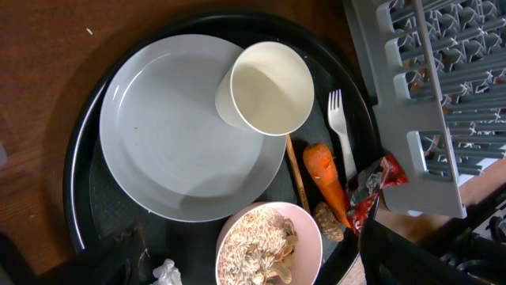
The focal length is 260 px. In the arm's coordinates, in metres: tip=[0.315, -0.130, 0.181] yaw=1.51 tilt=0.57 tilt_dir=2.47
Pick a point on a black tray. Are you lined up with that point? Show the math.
Black tray: pixel (103, 210)
Spot straight below the gripper: (190, 174)
Gap right in the image ≈ -0.082 m
Gap up in the image ≈ -0.033 m
Image right, in the arm's axes = (cos(yaw), sin(yaw)) = (cos(1.51), sin(1.51)) = (0.061, 0.998)
Image up, in the arm's axes = (-sin(yaw), cos(yaw)) = (-0.998, 0.061)
Move = gap right × image right + gap up × image up = -0.082 × (0.061, 0.998) + (-0.033) × (-0.998, 0.061) = (0.028, -0.084) m
Target = tip + move = (0.315, -0.130) + (0.028, -0.084) = (0.343, -0.214) m
Distance to move = √(0.028² + (-0.084)²) = 0.089 m
Lined up (within 0.02 m)? 0.089 ≥ 0.02, so no
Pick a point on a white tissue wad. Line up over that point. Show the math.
White tissue wad: pixel (166, 272)
Spot straight below the gripper: (190, 174)
Gap right in the image ≈ -0.024 m
Gap up in the image ≈ -0.095 m
Image right, in the arm's axes = (cos(yaw), sin(yaw)) = (cos(1.51), sin(1.51)) = (0.061, 0.998)
Image up, in the arm's axes = (-sin(yaw), cos(yaw)) = (-0.998, 0.061)
Move = gap right × image right + gap up × image up = -0.024 × (0.061, 0.998) + (-0.095) × (-0.998, 0.061) = (0.093, -0.030) m
Target = tip + move = (0.315, -0.130) + (0.093, -0.030) = (0.408, -0.160) m
Distance to move = √(0.093² + (-0.030)²) = 0.098 m
Already lined up (within 0.02 m)? 0.098 ≥ 0.02, so no
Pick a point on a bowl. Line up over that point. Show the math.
Bowl: pixel (304, 269)
Spot straight below the gripper: (190, 174)
Gap right in the image ≈ 0.124 m
Gap up in the image ≈ -0.108 m
Image right, in the arm's axes = (cos(yaw), sin(yaw)) = (cos(1.51), sin(1.51)) = (0.061, 0.998)
Image up, in the arm's axes = (-sin(yaw), cos(yaw)) = (-0.998, 0.061)
Move = gap right × image right + gap up × image up = 0.124 × (0.061, 0.998) + (-0.108) × (-0.998, 0.061) = (0.115, 0.117) m
Target = tip + move = (0.315, -0.130) + (0.115, 0.117) = (0.430, -0.013) m
Distance to move = √(0.115² + 0.117²) = 0.164 m
Already lined up (within 0.02 m)? 0.164 ≥ 0.02, so no
